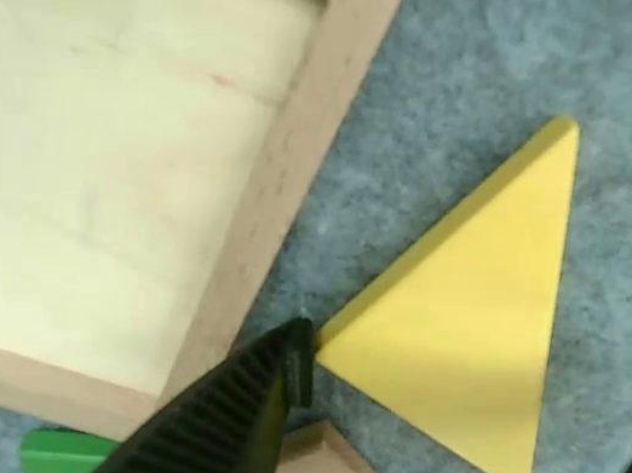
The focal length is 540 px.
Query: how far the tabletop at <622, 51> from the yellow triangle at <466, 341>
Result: Roughly 5.9 cm
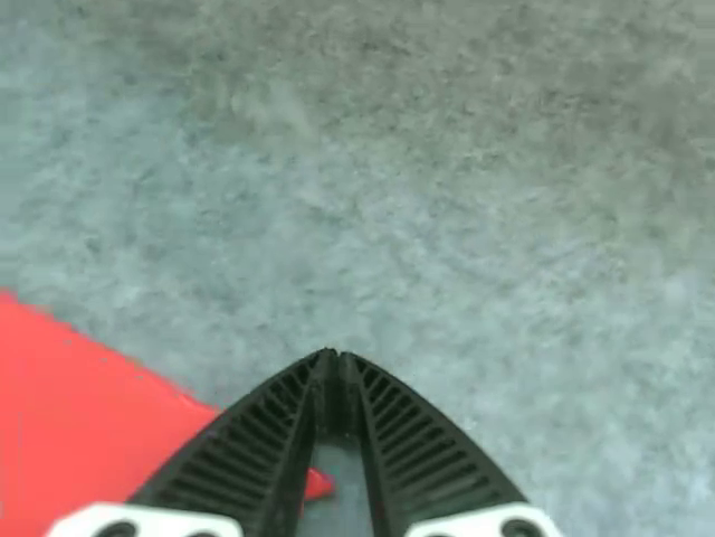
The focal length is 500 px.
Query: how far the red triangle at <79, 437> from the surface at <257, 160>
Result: Roughly 8.0 cm
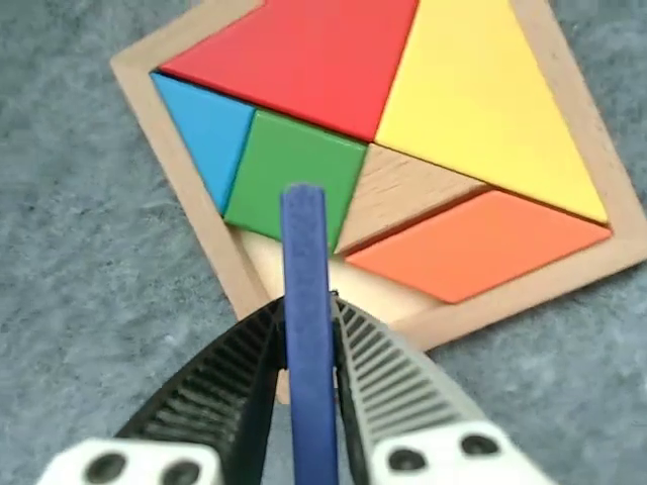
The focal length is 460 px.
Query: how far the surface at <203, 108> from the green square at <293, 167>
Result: Roughly 3.2 cm
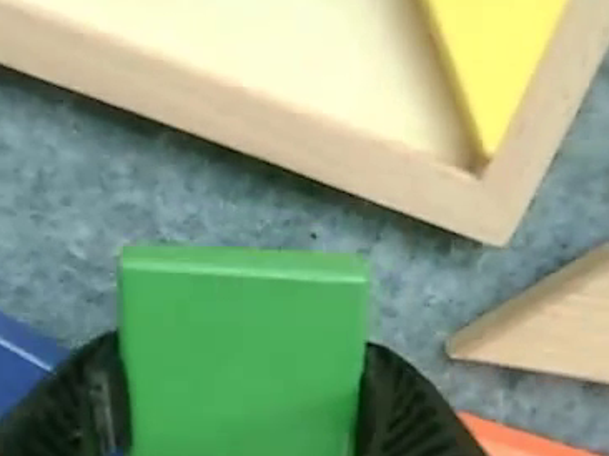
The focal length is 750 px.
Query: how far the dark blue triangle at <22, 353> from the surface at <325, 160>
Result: Roughly 6.7 cm
